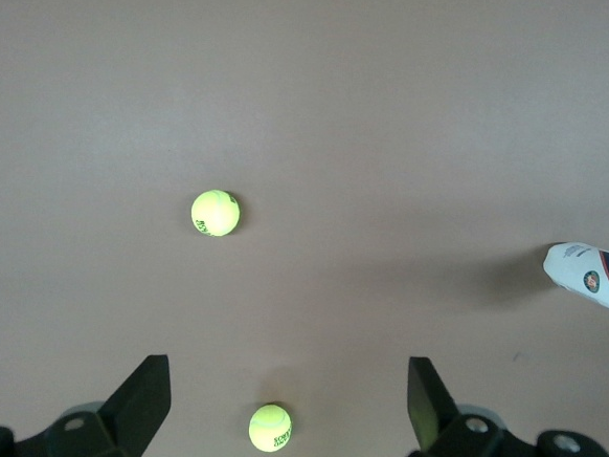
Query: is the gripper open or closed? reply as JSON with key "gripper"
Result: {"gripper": "open"}
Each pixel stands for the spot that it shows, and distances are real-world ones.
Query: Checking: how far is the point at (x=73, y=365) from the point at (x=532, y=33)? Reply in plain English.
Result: That's roughly 0.891m.
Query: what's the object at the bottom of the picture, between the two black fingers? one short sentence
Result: It's a yellow-green tennis ball.
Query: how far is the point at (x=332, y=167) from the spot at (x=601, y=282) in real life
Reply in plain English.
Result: They're about 0.396m apart.
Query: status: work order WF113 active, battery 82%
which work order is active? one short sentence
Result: The active work order is WF113.
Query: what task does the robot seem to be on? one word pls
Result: Picking
